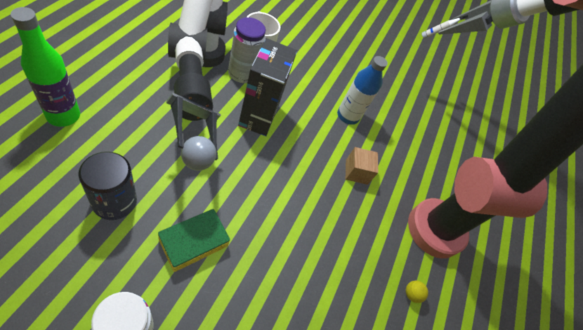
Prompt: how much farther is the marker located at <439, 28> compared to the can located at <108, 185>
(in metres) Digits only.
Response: 0.299

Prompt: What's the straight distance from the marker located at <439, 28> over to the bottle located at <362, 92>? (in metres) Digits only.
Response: 0.247

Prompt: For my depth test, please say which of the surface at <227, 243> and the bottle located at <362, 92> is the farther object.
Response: bottle located at <362, 92>

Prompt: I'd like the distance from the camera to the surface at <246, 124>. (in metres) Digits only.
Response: 0.810

